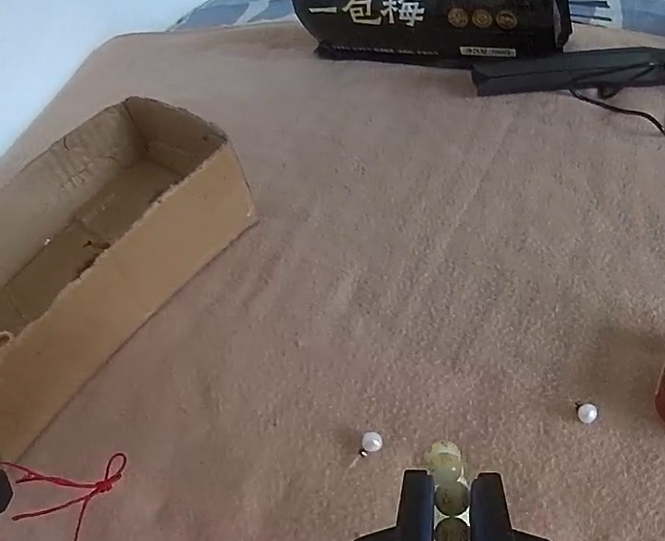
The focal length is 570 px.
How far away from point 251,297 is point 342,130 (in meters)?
0.165

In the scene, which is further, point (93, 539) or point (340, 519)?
point (93, 539)

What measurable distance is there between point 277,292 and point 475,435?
0.467 feet

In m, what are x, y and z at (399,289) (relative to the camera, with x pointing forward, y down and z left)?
(0.306, 0.010, -0.036)

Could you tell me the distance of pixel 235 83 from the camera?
21.01 inches

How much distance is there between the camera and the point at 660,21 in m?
0.498

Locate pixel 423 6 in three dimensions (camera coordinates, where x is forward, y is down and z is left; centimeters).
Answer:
(43.0, -21.8, -6.6)

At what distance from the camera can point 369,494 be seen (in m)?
0.232

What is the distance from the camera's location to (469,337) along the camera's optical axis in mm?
273

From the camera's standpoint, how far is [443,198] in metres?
0.347

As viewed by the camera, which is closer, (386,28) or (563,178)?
(563,178)

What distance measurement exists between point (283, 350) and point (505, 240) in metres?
0.137

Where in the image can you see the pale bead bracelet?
(449,528)

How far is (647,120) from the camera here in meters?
0.364

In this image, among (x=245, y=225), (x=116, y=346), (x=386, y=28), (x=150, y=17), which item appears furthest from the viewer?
(x=150, y=17)

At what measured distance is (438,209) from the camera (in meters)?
0.342

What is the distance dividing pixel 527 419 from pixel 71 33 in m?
0.712

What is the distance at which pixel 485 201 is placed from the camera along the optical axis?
0.338m
